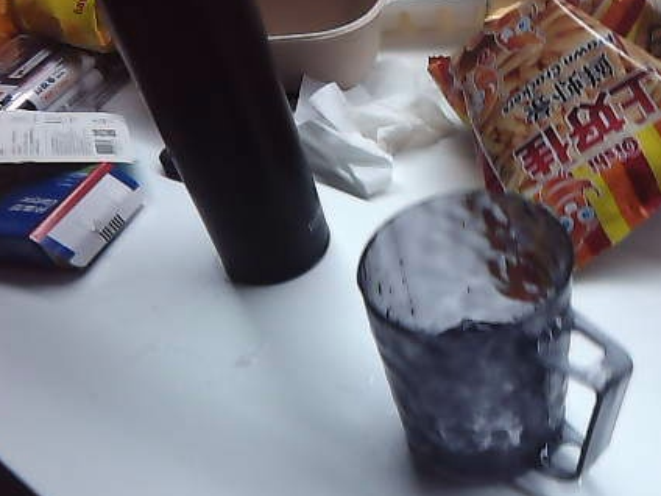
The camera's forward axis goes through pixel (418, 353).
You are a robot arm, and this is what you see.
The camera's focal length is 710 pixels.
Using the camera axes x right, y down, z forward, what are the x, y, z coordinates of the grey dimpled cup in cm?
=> (2.1, -3.4, 30.4)
